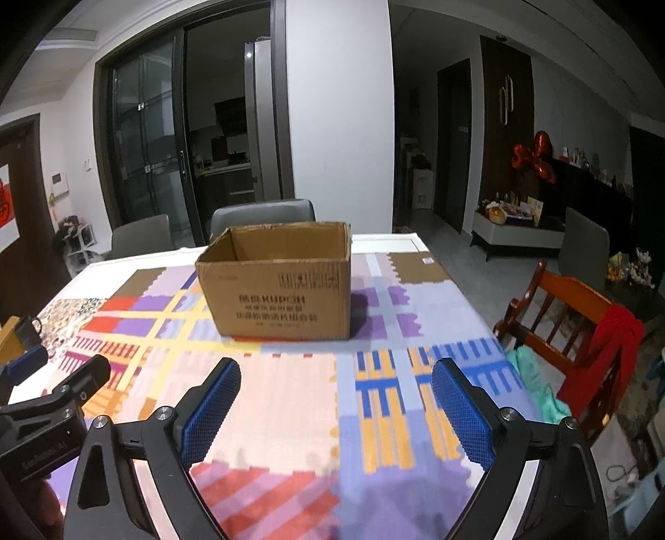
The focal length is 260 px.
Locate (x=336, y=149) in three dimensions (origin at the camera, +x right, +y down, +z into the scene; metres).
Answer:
(0.000, -0.777, 1.311)

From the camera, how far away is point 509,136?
1748 mm

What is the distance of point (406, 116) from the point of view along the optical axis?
3.24 m

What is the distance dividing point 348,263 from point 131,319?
0.53 m

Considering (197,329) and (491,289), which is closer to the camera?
(197,329)

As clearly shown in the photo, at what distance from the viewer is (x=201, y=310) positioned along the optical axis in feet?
1.61

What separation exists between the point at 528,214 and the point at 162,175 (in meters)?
3.19

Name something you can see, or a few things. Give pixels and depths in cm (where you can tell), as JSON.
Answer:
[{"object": "open brown cardboard box", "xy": [279, 297], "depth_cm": 36.5}, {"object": "patchwork tablecloth", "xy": [299, 399], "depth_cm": 32.4}, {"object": "wooden chair", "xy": [571, 294]}]

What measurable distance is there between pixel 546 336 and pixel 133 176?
10.437 ft

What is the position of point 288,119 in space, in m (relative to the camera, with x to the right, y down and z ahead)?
(-0.268, -0.934, 1.199)

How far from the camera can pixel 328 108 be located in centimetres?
117.5

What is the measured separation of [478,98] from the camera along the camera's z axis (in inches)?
68.39

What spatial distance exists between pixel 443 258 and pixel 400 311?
1.97m

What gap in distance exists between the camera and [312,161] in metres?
1.34

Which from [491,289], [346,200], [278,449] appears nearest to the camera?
[278,449]

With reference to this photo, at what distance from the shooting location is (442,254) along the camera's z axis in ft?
7.46

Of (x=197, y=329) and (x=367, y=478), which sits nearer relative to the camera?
(x=367, y=478)

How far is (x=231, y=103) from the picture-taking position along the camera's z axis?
8.695 feet
